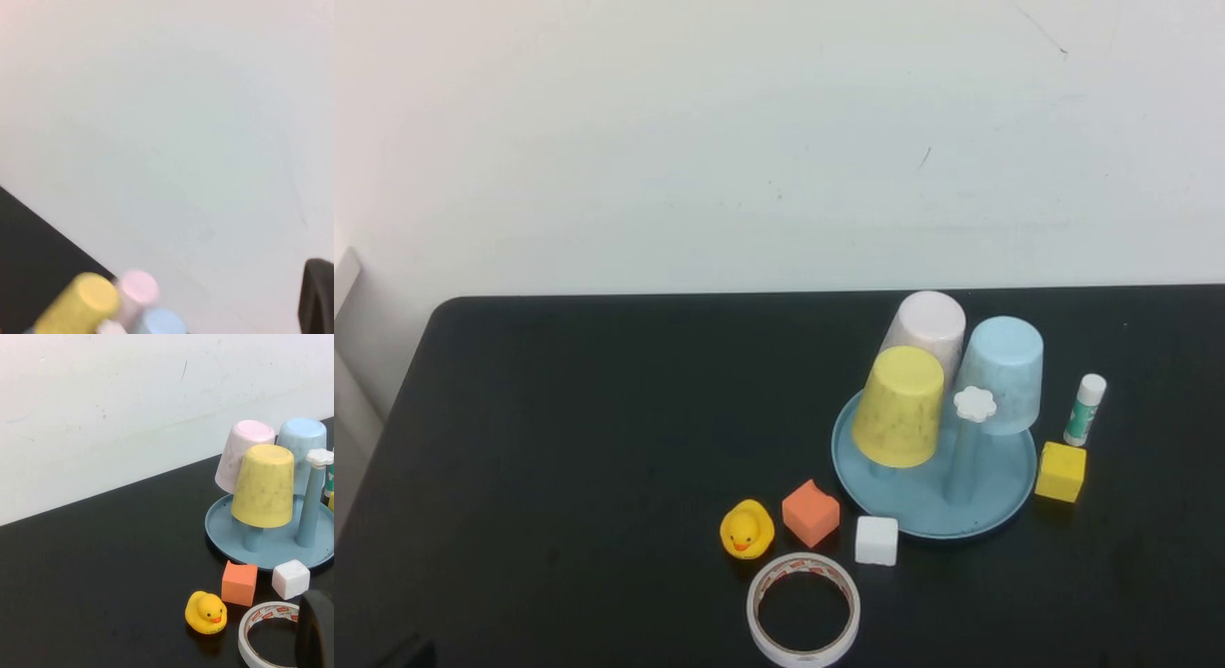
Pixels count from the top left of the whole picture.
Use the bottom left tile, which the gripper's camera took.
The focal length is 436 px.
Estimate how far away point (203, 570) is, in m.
0.591
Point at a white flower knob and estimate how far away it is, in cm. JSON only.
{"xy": [320, 458], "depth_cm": 54.1}
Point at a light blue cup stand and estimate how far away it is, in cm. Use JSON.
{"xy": [329, 542], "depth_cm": 63.3}
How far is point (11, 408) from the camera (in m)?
0.597
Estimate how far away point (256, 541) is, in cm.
61.3
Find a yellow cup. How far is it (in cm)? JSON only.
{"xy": [264, 486], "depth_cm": 52.5}
